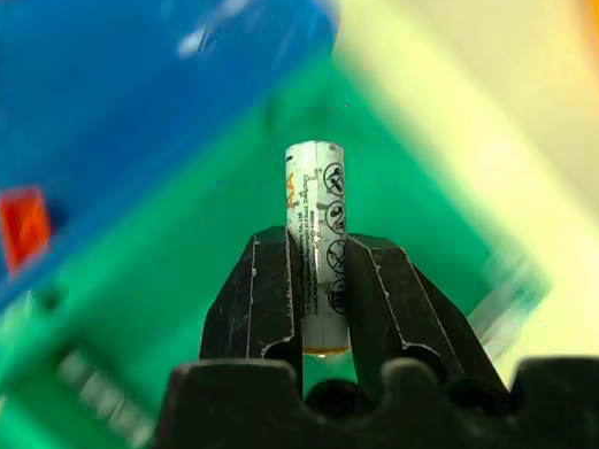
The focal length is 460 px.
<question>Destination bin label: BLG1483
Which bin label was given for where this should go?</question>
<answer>BLG1483</answer>
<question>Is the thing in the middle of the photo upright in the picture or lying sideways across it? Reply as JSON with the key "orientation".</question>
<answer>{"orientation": "upright"}</answer>
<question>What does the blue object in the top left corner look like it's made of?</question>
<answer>It looks like it's made of smooth, shiny plastic.</answer>
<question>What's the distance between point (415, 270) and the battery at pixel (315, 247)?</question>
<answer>I get 2.5 centimeters.</answer>
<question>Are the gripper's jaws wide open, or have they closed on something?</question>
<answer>The jaws are closed around a white battery.</answer>
